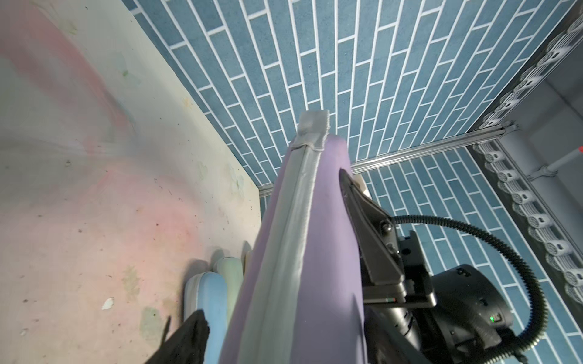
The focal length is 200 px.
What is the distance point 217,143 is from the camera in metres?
0.532

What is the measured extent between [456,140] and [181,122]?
924 mm

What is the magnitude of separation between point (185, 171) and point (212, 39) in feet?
0.792

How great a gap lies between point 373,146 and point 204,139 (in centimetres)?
59.2

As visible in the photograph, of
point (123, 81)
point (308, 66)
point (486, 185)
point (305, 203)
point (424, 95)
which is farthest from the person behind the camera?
point (486, 185)

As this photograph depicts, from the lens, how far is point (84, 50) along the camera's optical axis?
23.6cm

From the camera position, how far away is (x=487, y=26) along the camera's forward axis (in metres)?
0.436

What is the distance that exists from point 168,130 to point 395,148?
76.3 centimetres

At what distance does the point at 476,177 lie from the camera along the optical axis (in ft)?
2.394

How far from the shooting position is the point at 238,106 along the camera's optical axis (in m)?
0.523

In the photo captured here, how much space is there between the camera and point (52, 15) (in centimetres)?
21.2

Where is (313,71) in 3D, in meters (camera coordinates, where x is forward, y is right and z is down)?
(0.471, 0.065, -0.267)

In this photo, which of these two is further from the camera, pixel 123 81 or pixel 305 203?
pixel 123 81

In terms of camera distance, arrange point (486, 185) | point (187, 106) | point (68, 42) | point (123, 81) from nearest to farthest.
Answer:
point (68, 42), point (123, 81), point (187, 106), point (486, 185)

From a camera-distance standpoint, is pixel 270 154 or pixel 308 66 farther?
pixel 270 154

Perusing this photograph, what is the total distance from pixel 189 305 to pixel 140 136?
0.233 m

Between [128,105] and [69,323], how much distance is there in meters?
0.245

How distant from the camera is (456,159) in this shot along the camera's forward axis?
767mm

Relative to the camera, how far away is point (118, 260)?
22.5cm

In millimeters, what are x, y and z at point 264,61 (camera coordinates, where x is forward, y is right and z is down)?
(436, -44, -268)

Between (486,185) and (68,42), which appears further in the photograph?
(486,185)

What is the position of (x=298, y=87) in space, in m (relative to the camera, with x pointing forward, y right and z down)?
(0.502, 0.033, -0.247)

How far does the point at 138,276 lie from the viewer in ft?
0.803
